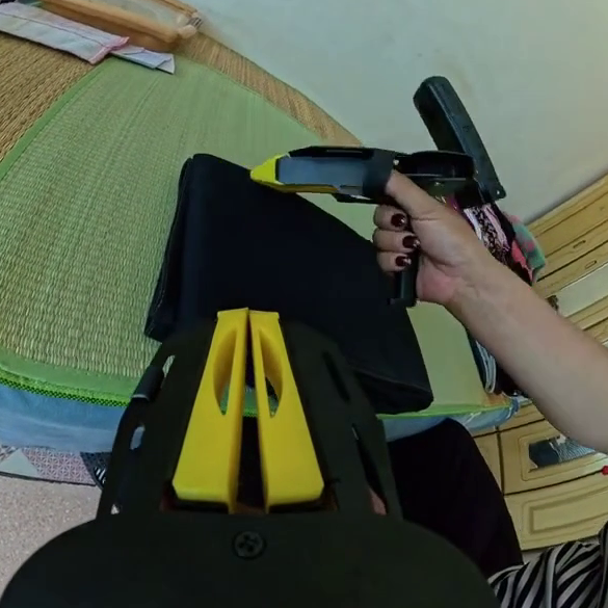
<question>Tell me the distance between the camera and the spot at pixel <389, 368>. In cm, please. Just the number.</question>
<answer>43.2</answer>
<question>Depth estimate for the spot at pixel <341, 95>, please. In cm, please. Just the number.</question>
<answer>109.0</answer>
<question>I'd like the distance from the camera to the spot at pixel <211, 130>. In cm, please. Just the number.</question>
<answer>51.0</answer>
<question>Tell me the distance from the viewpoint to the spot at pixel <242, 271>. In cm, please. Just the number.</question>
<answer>30.8</answer>
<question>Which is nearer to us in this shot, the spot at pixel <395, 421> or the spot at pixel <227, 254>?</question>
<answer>spot at pixel <227, 254></answer>
